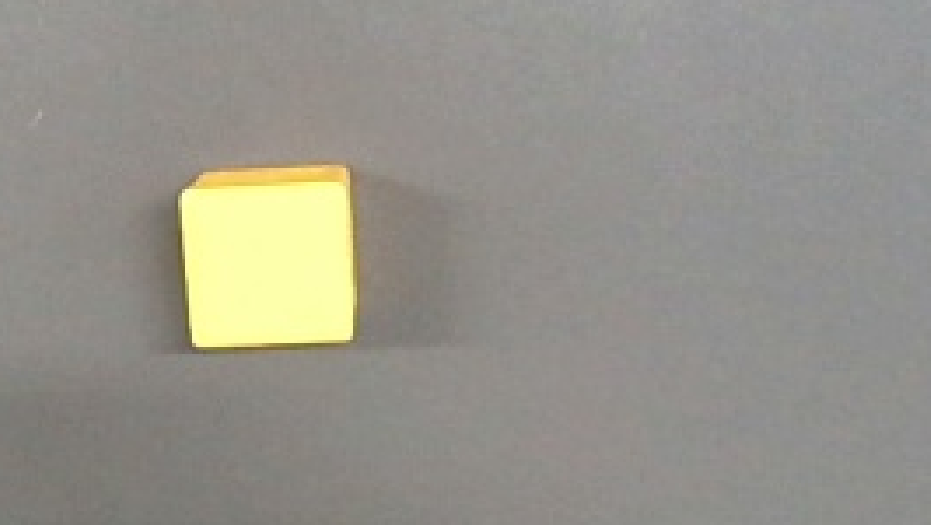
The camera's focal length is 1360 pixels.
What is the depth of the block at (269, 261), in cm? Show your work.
Actual size: about 5.3 cm
Edges: (264, 171), (274, 346)
Size in the image = sqrt((274 - 264)^2 + (346 - 171)^2) = 175 px
Depth = focal length * actual size / size in the image = 1360 * 5.3 / 175 = 41.2 cm
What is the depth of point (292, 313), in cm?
41.1
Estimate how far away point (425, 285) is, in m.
0.461
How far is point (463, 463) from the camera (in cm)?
47.5
